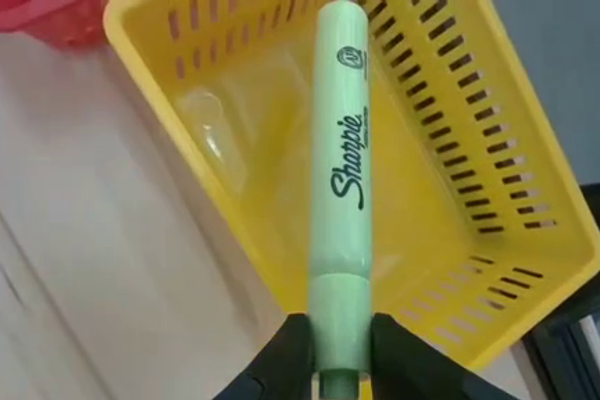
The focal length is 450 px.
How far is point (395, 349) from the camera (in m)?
0.09
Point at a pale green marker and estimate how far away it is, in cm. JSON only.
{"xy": [339, 292], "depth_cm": 10.7}
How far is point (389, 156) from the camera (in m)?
0.20
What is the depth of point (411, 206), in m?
0.20
